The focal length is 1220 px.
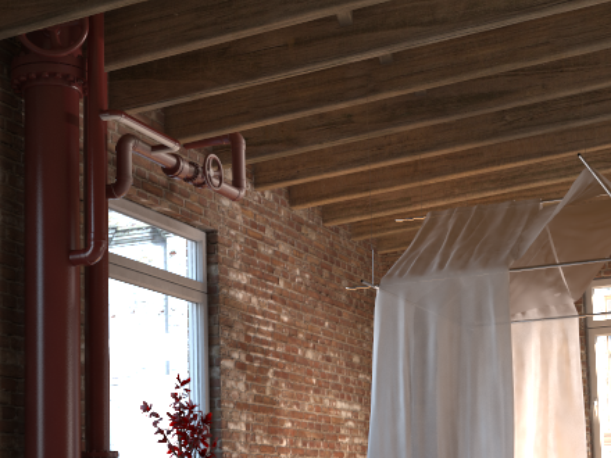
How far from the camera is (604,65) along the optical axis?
7079mm

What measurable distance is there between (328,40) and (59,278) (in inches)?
73.5

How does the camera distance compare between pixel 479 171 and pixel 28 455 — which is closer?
pixel 28 455

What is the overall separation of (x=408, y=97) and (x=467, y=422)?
7.05 ft

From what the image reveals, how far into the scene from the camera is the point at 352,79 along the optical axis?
23.2ft

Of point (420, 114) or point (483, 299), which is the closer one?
point (483, 299)

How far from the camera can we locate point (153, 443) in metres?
7.11

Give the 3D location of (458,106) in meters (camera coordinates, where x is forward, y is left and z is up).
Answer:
(7.41, -0.92, 0.73)

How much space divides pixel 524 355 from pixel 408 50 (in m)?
2.43

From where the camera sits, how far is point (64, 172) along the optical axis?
19.7 feet

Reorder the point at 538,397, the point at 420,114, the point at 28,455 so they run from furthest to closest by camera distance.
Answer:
the point at 538,397, the point at 420,114, the point at 28,455

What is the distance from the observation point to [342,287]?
32.2 feet

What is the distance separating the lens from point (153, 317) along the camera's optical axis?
24.0 feet

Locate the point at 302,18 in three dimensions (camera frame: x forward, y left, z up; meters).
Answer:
(5.96, 0.02, 0.99)

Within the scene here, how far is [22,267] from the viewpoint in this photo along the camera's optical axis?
20.0 ft

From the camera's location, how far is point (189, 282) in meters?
7.71

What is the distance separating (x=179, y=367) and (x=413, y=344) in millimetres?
1644

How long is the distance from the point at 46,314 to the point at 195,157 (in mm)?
2255

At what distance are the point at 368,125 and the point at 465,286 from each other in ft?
4.90

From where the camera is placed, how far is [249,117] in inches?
288

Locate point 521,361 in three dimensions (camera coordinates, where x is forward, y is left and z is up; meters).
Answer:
(8.24, -1.47, -0.90)

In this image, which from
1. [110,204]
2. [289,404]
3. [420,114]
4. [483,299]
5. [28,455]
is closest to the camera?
[28,455]

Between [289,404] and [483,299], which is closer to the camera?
[483,299]
